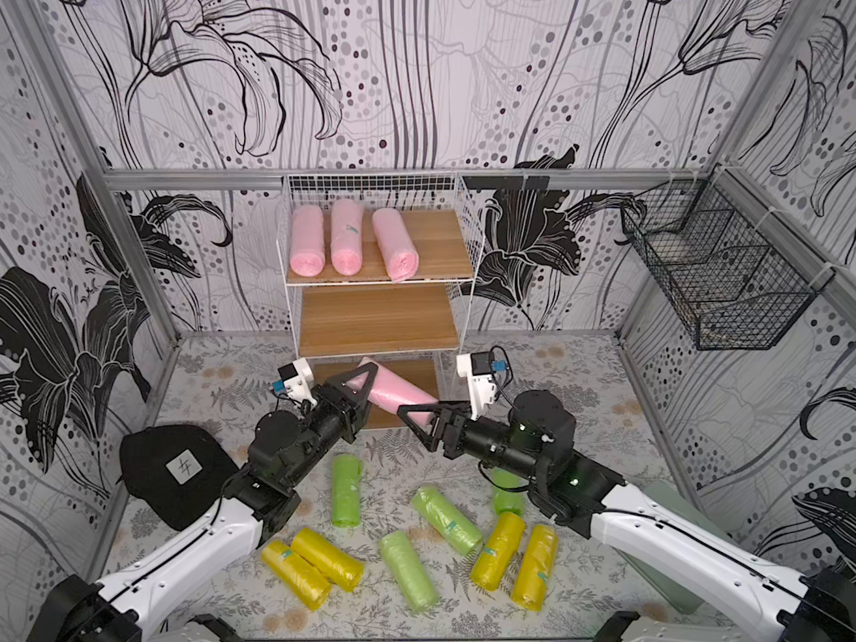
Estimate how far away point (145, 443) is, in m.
0.944
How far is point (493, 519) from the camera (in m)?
0.910
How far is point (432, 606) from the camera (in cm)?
81.2
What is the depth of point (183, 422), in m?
1.074
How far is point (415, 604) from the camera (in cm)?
79.2
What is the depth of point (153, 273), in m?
1.124
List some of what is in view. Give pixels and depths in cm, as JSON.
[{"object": "black baseball cap", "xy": [163, 465], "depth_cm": 91.5}]
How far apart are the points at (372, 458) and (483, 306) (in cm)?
50.1
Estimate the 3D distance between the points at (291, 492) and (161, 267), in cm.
75.8
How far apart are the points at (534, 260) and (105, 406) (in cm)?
99.6
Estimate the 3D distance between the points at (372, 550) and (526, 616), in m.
0.287
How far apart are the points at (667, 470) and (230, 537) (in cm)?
89.0
